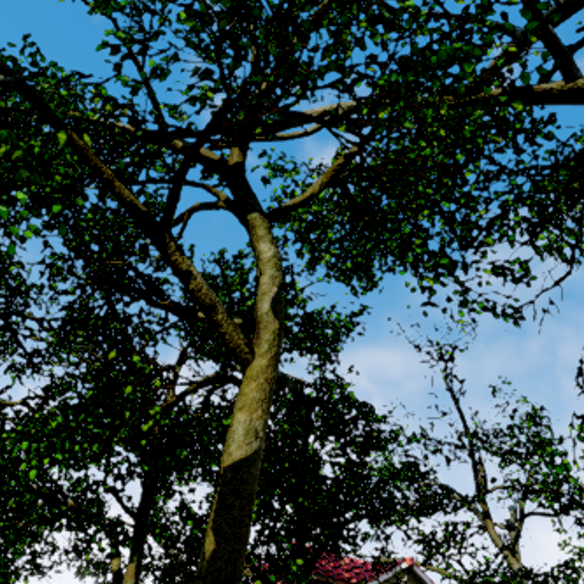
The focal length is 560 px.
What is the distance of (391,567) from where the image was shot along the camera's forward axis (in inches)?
841

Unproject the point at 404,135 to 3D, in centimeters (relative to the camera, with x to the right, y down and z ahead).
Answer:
(254, -371, 1328)

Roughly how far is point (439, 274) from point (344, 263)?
320 cm

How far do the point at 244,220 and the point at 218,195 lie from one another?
2.13 m

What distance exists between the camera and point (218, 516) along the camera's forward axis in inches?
303

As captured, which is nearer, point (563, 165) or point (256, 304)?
point (256, 304)

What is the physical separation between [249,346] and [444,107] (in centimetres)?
472

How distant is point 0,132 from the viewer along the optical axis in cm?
830

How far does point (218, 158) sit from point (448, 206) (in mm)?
5507

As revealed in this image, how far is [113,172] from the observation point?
10.0 meters

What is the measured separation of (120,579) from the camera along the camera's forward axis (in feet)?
69.1

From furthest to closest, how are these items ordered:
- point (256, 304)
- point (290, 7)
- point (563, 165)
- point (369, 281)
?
1. point (369, 281)
2. point (563, 165)
3. point (256, 304)
4. point (290, 7)

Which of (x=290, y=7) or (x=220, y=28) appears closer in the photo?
(x=290, y=7)

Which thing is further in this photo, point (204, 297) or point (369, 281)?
point (369, 281)

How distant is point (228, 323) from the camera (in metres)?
9.46

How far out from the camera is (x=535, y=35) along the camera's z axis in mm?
6619

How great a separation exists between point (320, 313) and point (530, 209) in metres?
6.53

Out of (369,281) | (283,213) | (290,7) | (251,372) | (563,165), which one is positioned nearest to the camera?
(290,7)

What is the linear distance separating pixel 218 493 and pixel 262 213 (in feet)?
18.4

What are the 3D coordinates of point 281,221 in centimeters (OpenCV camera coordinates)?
(-76, -407, 3140)

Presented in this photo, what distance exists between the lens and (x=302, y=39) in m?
8.61

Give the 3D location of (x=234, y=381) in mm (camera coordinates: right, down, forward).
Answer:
(-1174, 1668, 10827)

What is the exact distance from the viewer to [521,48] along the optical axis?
1808cm
